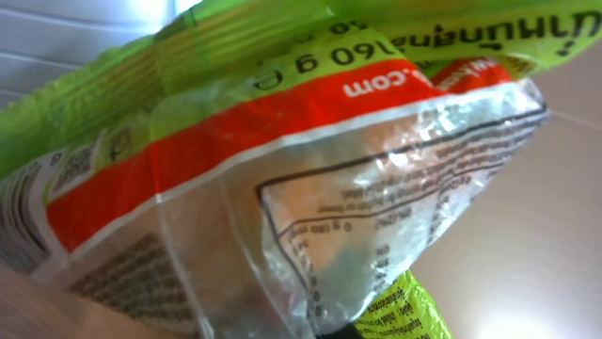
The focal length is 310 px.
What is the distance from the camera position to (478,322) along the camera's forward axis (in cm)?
47.8

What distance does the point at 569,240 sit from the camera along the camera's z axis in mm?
323

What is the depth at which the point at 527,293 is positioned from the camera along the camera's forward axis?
0.41 meters

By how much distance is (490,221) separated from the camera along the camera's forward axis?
31.6 cm

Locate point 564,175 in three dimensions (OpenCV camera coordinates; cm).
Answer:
(23.4, 0.6, 26.4)

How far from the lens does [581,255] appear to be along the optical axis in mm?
338

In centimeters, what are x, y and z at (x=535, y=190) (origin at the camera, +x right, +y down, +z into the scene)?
(22.1, 2.1, 28.1)

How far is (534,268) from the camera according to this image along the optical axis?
366 millimetres

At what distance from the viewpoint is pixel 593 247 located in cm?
32.5

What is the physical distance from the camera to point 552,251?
13.41 inches

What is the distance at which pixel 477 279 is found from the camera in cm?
39.7

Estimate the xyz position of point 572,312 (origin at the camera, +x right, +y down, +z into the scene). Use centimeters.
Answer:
(38.5, 20.1, 42.5)
